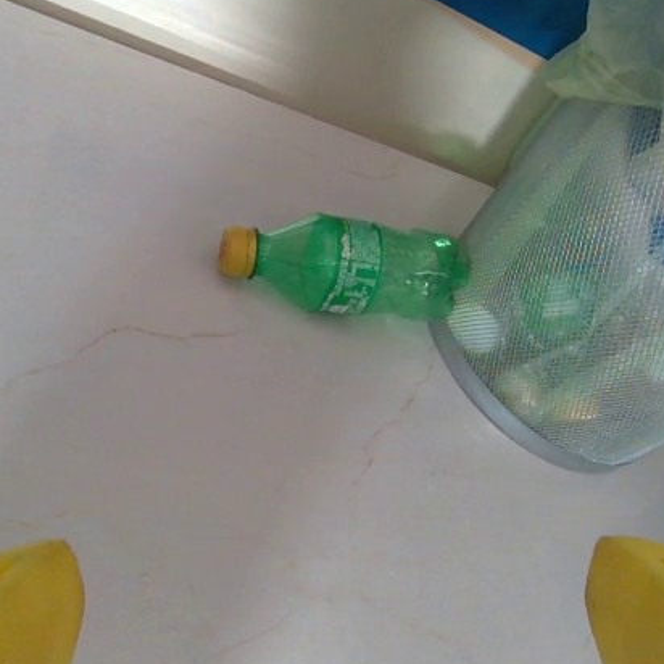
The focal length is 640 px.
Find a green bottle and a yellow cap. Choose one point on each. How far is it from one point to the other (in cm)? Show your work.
Green bottle: at (327, 263), depth ~ 37.6 cm
Yellow cap: at (237, 252), depth ~ 37.6 cm
Offset in the image plane ~ 5.4 cm
Depth offset = 37.6 - 37.6 = 0.0 cm
Straight-line distance = sqrt(offset in the image plane**2 + depth offset**2) = sqrt(5.4**2 + 0.0**2) = 5.4 cm
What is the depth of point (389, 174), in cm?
58.3
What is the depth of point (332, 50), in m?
0.569
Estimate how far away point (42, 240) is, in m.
0.345
